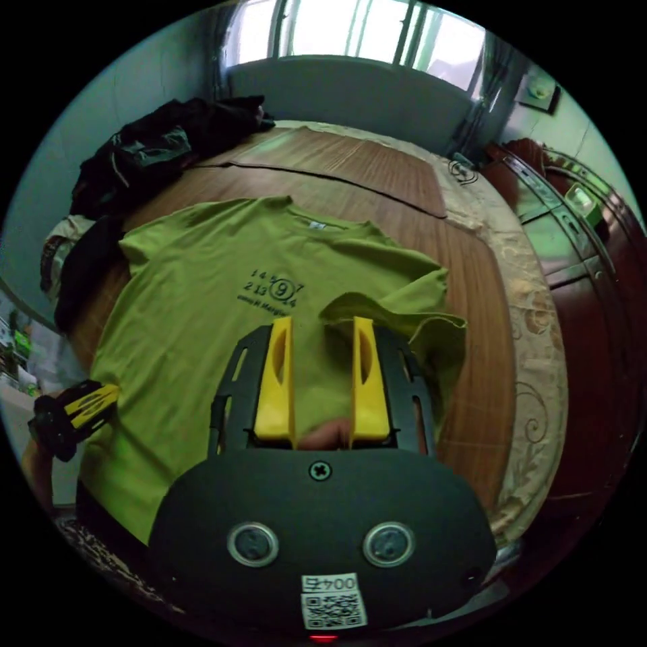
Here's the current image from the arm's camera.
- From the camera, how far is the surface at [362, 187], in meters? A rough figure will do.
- 0.44 m from the camera.
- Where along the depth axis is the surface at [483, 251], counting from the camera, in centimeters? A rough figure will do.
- The camera is 41 cm from the surface at [483, 251].
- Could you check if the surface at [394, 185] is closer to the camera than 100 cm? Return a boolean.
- true
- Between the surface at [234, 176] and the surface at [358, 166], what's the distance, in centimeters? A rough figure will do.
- Best guess: 40 cm.
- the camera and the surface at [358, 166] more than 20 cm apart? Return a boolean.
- true
